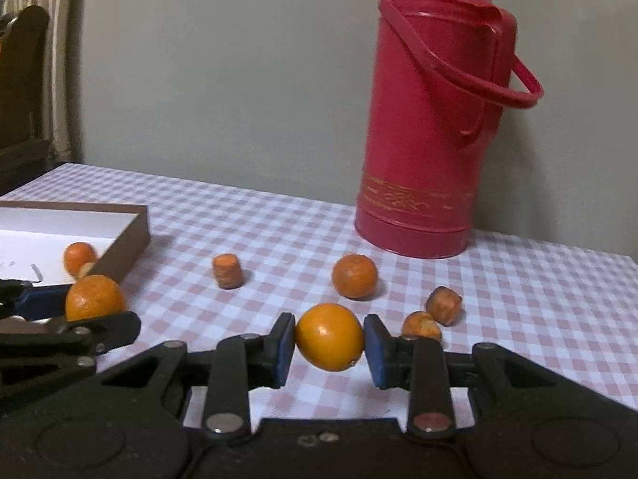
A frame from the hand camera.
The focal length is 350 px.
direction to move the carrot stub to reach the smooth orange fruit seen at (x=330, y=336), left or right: right
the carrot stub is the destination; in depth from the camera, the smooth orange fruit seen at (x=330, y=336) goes farther
